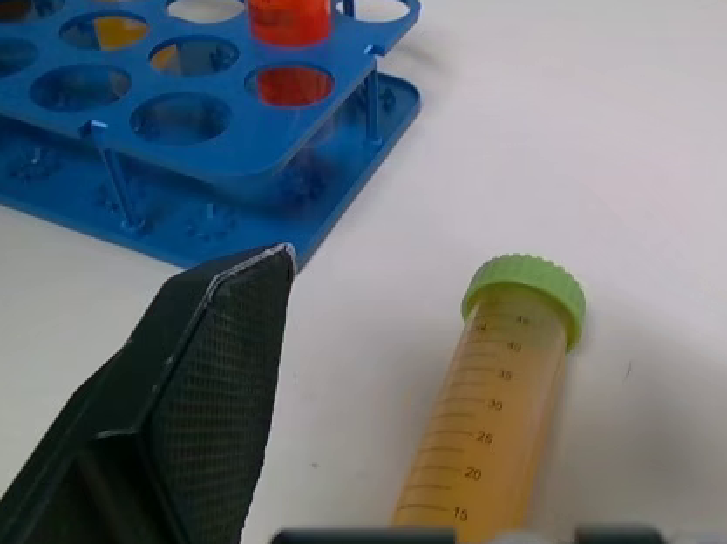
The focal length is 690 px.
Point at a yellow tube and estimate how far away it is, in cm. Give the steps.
Pixel: (494, 396)
Edge pixels: (443, 383), (554, 419)
Size in pixels = √((554 − 443)² + (419 − 383)²) = 117 px
Actual size ≈ 3.0 cm
Distance from the camera = focal length × actual size ÷ size in pixels = 690 × 3.0 ÷ 117 = 17.7 cm
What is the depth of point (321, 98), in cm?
22.6
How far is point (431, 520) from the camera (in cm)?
14.7
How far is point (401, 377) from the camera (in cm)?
19.9
